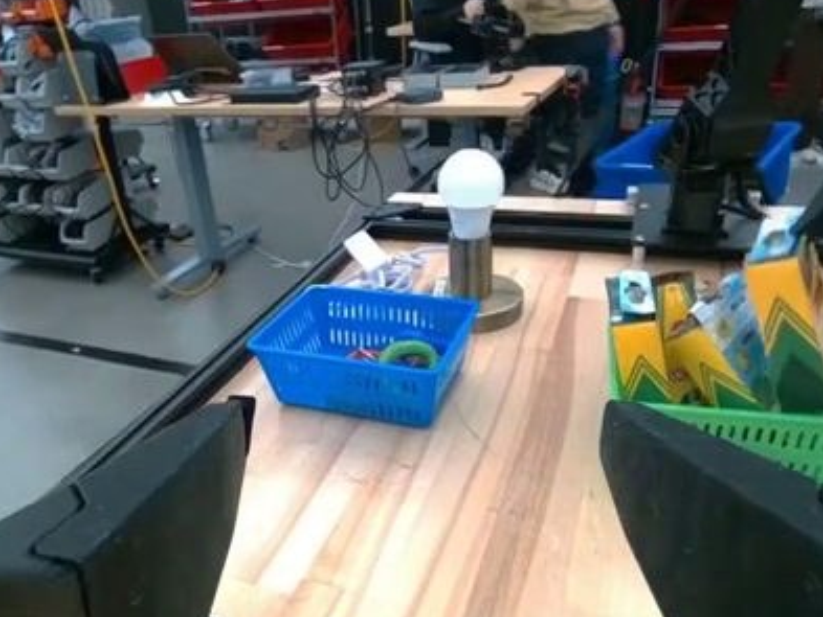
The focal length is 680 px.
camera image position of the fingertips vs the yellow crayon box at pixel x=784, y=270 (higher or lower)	lower
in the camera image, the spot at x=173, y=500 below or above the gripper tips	below
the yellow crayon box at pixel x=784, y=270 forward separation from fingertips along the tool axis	262mm
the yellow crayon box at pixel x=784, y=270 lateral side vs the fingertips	right
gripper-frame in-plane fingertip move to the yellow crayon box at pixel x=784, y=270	right: 218mm, down: 47mm
